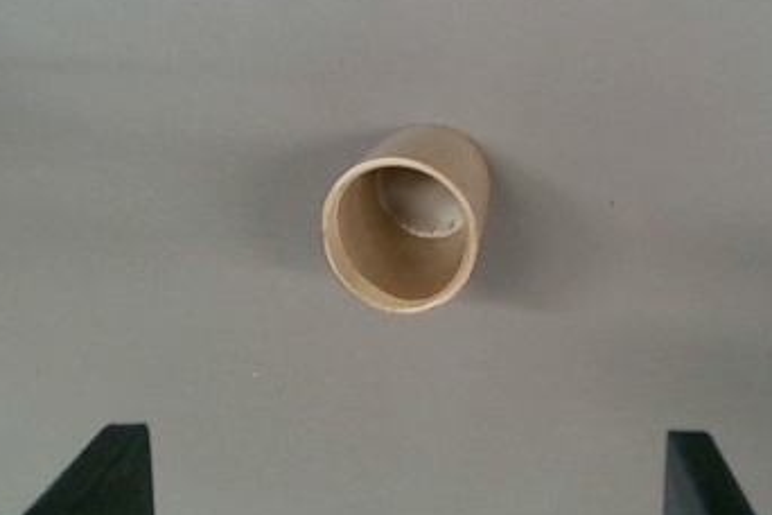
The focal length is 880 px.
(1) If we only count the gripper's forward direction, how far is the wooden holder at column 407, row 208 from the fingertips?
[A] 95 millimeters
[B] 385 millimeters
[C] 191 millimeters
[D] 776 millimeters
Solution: B
